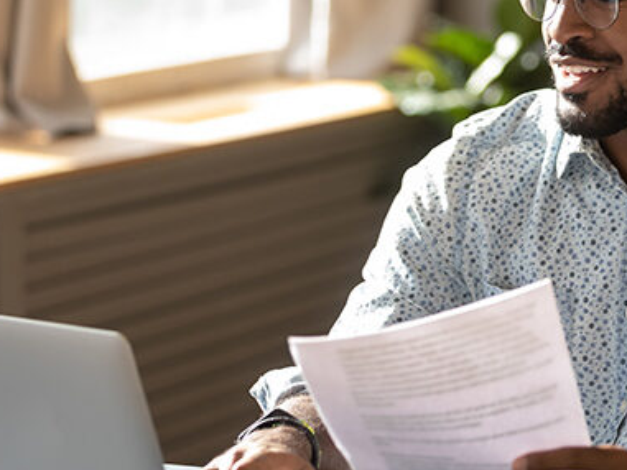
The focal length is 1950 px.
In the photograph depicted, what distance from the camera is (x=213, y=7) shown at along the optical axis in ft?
15.4

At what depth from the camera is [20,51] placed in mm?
3736

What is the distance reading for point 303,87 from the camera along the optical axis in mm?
4689

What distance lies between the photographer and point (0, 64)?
12.4 feet

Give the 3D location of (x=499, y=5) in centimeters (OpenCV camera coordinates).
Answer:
(43, -53, 451)

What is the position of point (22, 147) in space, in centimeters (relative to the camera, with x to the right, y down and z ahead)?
(-55, -17, 373)

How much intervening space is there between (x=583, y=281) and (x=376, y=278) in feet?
0.77

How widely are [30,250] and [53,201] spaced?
98 mm

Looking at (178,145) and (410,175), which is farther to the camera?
(178,145)

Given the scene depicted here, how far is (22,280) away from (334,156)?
1074 mm

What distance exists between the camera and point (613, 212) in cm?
214

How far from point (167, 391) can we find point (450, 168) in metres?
1.74

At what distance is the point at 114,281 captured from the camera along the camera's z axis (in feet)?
12.1

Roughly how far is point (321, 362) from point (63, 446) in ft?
0.78

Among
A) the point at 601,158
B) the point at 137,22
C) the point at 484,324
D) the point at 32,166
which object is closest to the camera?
the point at 484,324

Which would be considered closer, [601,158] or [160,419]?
[601,158]

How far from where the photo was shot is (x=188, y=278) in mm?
3897

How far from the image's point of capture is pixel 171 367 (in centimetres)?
388

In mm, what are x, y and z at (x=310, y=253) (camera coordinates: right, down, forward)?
(-7, 42, 4294)

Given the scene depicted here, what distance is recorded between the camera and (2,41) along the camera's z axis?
375cm

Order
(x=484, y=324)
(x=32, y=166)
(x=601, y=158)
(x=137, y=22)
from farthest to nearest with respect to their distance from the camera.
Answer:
(x=137, y=22), (x=32, y=166), (x=601, y=158), (x=484, y=324)

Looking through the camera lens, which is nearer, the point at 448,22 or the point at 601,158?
the point at 601,158

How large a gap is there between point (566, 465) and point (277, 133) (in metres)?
2.56
